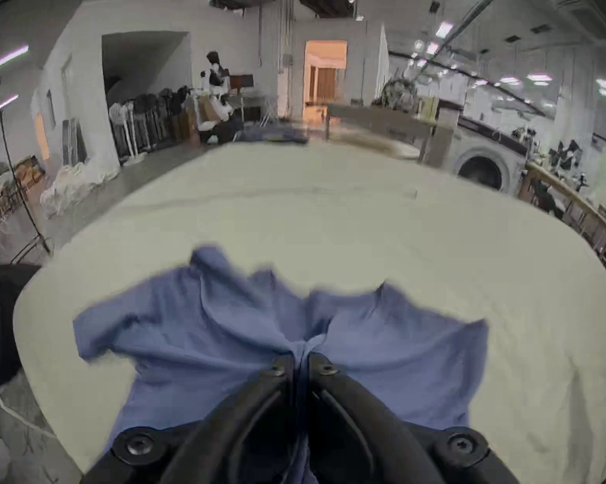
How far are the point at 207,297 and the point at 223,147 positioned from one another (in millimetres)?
711

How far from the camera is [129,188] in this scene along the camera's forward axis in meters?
2.11

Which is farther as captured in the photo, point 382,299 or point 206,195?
point 206,195

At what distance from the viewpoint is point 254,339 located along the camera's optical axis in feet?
0.53

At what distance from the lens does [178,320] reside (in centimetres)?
17.4

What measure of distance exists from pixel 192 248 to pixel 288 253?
0.477ft

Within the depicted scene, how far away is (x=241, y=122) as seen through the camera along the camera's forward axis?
128.09 inches

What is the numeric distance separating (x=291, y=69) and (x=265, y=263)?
22.106ft

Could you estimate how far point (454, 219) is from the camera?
0.46 meters

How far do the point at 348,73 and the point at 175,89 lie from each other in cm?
423.7

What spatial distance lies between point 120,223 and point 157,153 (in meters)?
3.89

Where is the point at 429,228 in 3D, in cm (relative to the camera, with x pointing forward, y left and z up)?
(40.6, -25.7, 3.1)

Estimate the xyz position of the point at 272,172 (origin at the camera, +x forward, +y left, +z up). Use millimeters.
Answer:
(545, 76, 177)

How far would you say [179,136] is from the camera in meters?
3.60

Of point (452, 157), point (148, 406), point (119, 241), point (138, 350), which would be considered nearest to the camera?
point (148, 406)

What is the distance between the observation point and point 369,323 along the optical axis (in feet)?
0.62

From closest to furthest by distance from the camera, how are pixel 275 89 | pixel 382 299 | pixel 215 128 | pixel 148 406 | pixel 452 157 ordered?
pixel 148 406 < pixel 382 299 < pixel 452 157 < pixel 215 128 < pixel 275 89

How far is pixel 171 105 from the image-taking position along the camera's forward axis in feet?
10.32

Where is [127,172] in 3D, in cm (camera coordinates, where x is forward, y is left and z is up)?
(254.0, 260.2, 110.2)

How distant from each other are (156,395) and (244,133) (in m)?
0.91

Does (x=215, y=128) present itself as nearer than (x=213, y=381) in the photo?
No

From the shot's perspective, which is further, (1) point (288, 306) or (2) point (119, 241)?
(2) point (119, 241)

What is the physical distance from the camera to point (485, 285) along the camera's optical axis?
29.3 centimetres
